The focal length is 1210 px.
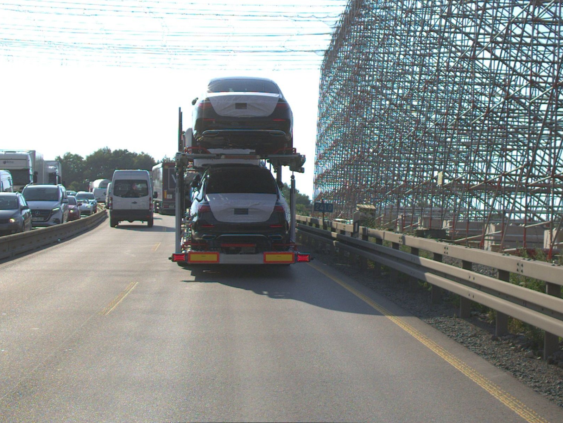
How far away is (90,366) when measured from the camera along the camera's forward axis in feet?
34.9

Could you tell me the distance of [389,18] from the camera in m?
70.8

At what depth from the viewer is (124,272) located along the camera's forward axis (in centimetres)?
2326

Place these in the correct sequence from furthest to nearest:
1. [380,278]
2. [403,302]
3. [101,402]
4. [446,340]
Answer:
[380,278]
[403,302]
[446,340]
[101,402]

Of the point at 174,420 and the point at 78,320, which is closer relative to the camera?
the point at 174,420

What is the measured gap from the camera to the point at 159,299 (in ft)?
57.6

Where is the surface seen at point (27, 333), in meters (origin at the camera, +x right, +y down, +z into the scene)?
(-2.75, 1.32, 13.02)

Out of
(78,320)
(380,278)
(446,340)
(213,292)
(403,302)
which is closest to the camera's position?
(446,340)

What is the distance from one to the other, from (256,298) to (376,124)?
55930mm

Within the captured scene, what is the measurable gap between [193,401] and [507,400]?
237cm

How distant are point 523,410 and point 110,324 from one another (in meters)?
6.56

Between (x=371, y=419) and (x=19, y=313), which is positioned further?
(x=19, y=313)

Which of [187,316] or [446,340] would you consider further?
[187,316]

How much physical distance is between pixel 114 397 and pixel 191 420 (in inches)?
44.0

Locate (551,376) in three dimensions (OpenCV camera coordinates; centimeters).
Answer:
(230, 139, 1032)

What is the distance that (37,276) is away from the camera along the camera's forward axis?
2162 centimetres

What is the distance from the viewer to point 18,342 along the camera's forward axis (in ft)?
40.2

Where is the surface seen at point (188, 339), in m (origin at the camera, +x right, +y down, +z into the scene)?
(-0.99, 1.35, 12.79)

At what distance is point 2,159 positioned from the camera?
6641 centimetres

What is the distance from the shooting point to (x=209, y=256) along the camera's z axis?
2161 centimetres

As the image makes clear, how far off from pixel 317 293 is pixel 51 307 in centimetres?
465

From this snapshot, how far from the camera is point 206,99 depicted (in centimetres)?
2457

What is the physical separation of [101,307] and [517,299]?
634 centimetres
